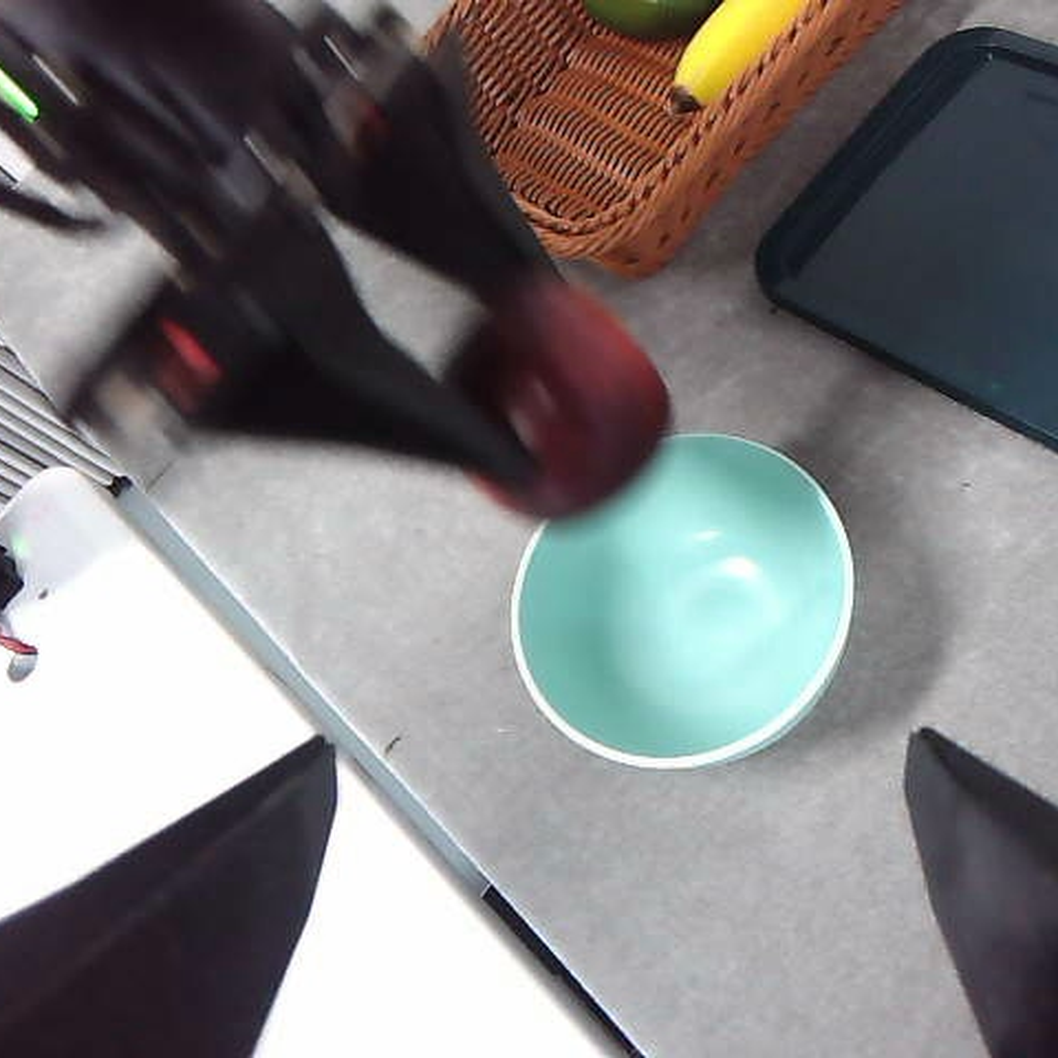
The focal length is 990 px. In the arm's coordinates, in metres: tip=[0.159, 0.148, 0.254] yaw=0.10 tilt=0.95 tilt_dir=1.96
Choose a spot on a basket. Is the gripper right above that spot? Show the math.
Basket: at (607, 135)
Where the gripper would land: (896, 972)
Error right in the picture ≈ -0.088 m
Error up in the picture ≈ 0.392 m
Picture right, in the arm's axes = (cos(yaw), sin(yaw)) = (cos(0.10), sin(0.10)) = (0.995, 0.100)
Picture up, in the arm's axes = (-sin(yaw), cos(yaw)) = (-0.100, 0.995)
Move = error right × picture right + error up × picture up = -0.088 × (0.995, 0.100) + 0.392 × (-0.100, 0.995) = (-0.127, 0.381) m
Target = tip + move = (0.159, 0.148) + (-0.127, 0.381) = (0.032, 0.529) m
Length of the move = √((-0.127)² + 0.381²) = 0.402 m
Lined up (within 0.02 m)? 0.402 ≥ 0.02, so no
